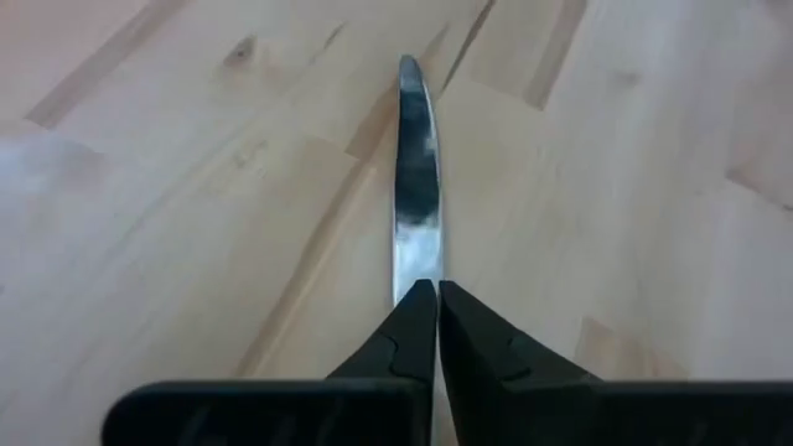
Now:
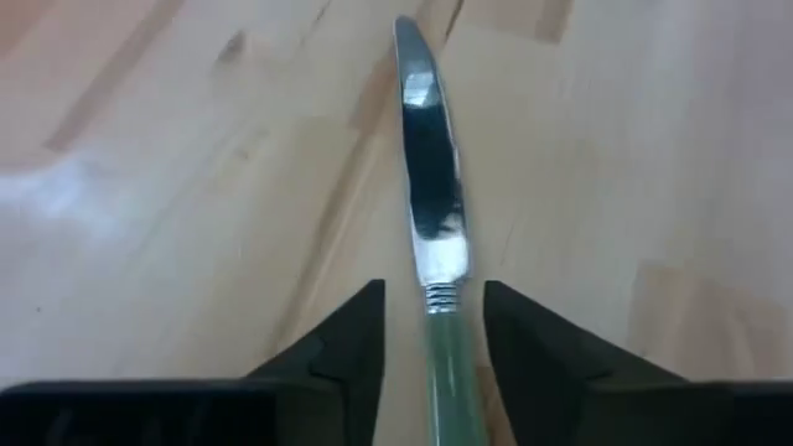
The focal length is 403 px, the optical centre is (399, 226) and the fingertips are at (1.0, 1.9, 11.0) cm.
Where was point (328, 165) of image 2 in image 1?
[323, 185]
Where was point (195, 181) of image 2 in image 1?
[187, 180]
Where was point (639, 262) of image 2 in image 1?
[585, 317]
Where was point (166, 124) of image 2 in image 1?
[162, 118]
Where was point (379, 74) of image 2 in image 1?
[381, 108]
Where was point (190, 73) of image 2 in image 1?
[193, 70]
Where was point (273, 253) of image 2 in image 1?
[260, 263]
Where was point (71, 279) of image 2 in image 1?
[44, 262]
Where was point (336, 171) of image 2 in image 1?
[330, 192]
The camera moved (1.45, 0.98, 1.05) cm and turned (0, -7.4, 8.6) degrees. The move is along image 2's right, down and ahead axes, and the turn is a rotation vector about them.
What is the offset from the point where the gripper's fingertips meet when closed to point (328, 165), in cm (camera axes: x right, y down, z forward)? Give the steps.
Same point in image 1: (323, 185)
Lens distortion: small
With the camera's turn undone = (323, 185) rotated by (0, 7.4, -8.6) degrees = (371, 193)
Disparity in x = 371 - 328 = 43 px
Pixels from centre = 371 - 399 = -28 px
Depth = (focal length * move right - pixels from centre * move ahead) / disparity = (403 * 1.45 - (-28) * 1.05) / 43 = (584.35 - (-29.4)) / 43 = 613.75 / 43 = 14.3 cm
Right of the camera = (x - centre x) * depth / focal length = (328 - 399) * 14.3 / 403 = -2.5 cm
Down from the camera = (y - centre y) * depth / focal length = (165 - 226) * 14.3 / 403 = -2.2 cm
Offset = (right, down, depth) - fingertips = (-2.5, -2.2, 14.3) - (1.0, 1.9, 11.0) = (-3.5, -4.1, 3.3) cm
Is that point where the fingertips would close? no
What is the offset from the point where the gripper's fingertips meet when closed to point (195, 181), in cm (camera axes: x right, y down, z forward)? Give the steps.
Same point in image 1: (187, 180)
Lens distortion: small
With the camera's turn undone = (187, 180) rotated by (0, 7.4, -8.6) degrees = (245, 209)
Disparity in x = 245 - 195 = 50 px
Pixels from centre = 245 - 399 = -154 px
Depth = (focal length * move right - pixels from centre * move ahead) / disparity = (403 * 1.45 - (-154) * 1.05) / 50 = (584.35 - (-161.7)) / 50 = 746.05 / 50 = 14.9 cm
Right of the camera = (x - centre x) * depth / focal length = (195 - 399) * 14.9 / 403 = -7.5 cm
Down from the camera = (y - centre y) * depth / focal length = (181 - 226) * 14.9 / 403 = -1.7 cm
Offset = (right, down, depth) - fingertips = (-7.5, -1.7, 14.9) - (1.0, 1.9, 11.0) = (-8.5, -3.6, 3.9) cm
Is that point where the fingertips would close? no
